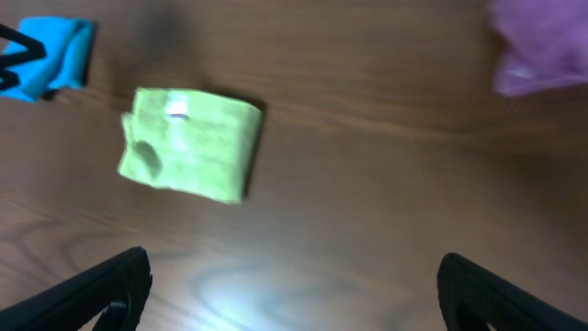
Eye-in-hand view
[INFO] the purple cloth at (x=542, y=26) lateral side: Right.
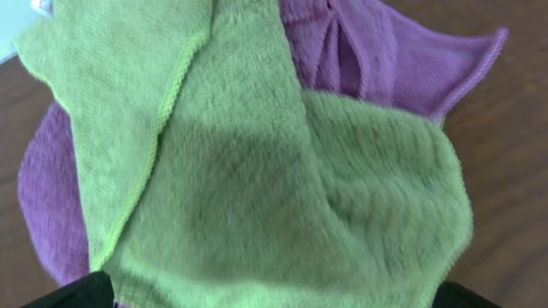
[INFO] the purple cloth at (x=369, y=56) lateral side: Right.
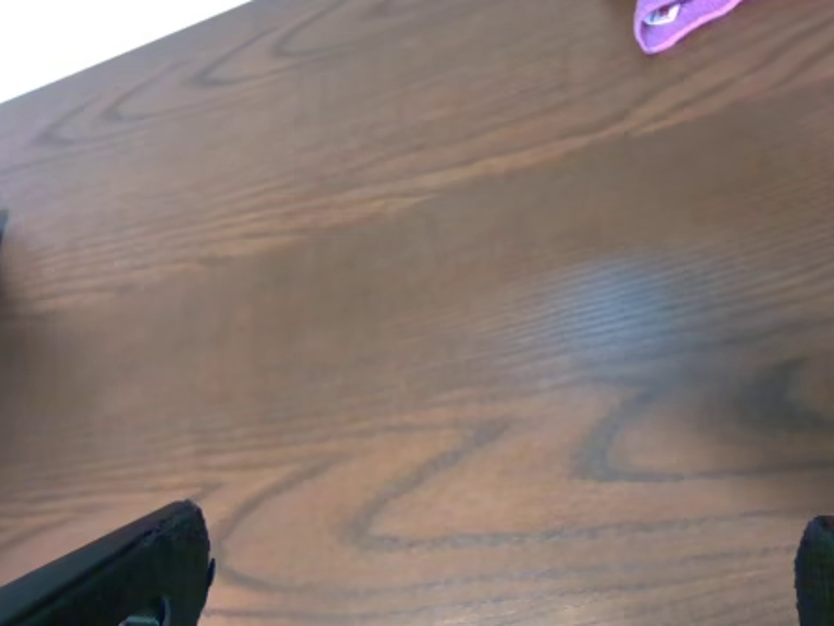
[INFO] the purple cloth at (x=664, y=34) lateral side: Right.
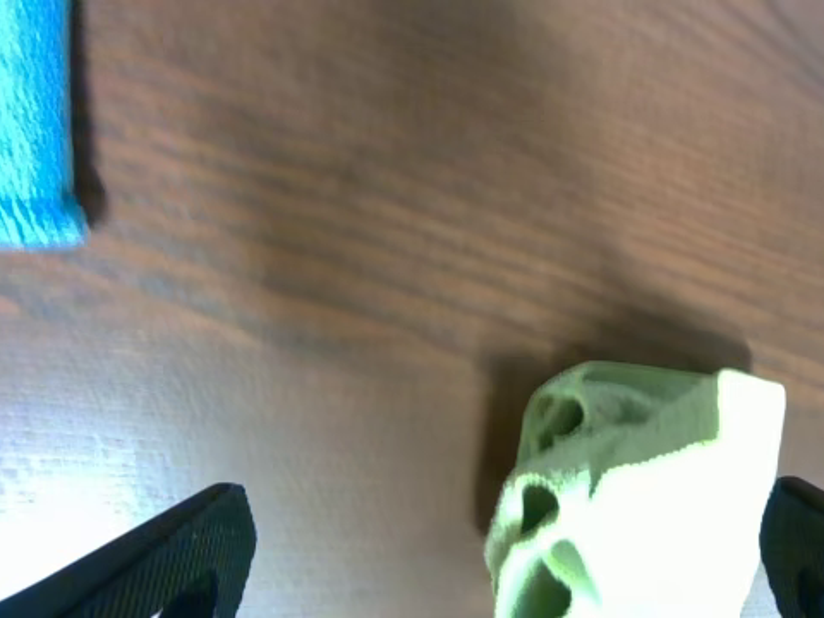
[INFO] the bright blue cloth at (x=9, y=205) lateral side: Left.
